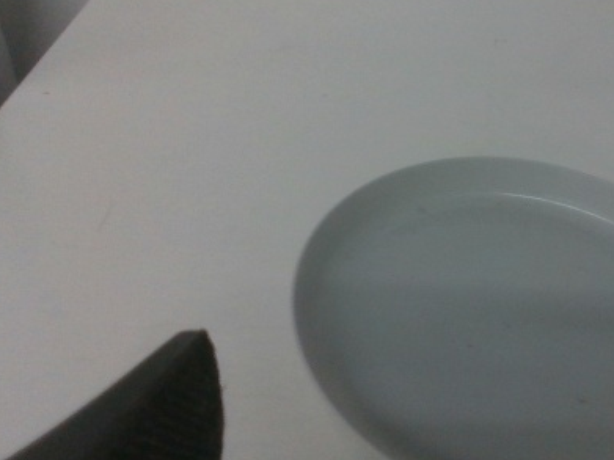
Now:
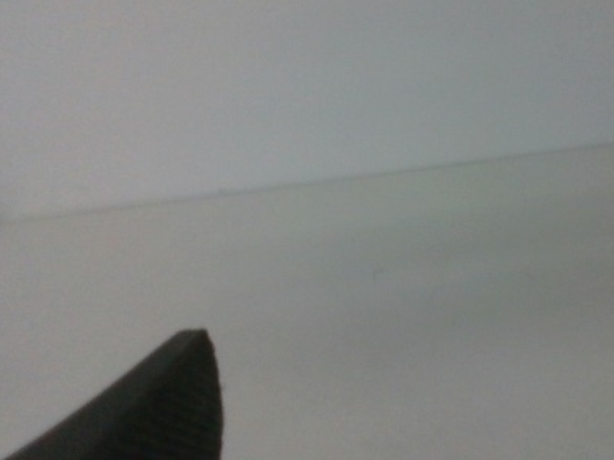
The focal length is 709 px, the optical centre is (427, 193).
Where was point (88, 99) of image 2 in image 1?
out of view
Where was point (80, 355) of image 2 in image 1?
[182, 39]
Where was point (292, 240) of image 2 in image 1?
[407, 1]
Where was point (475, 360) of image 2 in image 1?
[591, 109]
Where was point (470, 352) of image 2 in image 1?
[587, 102]
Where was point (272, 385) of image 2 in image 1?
[373, 90]
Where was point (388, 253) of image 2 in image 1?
[506, 24]
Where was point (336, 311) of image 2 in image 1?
[446, 53]
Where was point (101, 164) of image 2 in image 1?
out of view
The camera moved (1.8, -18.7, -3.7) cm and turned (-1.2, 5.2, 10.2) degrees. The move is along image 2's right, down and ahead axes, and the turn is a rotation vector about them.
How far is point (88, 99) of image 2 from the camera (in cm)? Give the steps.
Match in image 1: out of view, so can't triangulate
Depth ≈ 55.0 cm
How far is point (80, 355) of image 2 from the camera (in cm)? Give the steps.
Match in image 1: (182, 39)
Lens distortion: small
Corrected for the turn = (182, 39) rotated by (1.2, -5.2, -10.2) degrees = (80, 71)
Parallax in y = 71 − 355 = -284 px
Pixels from centre = 71 − 193 = -122 px
Depth = (focal length × move down − pixels from centre × move ahead) ÷ parallax = (709 × (-18.7) − (-122) × (-3.7)) ÷ (-284) = (-13258.3 − 451.4) ÷ (-284) = -13709.7 ÷ (-284) = 48.3 cm
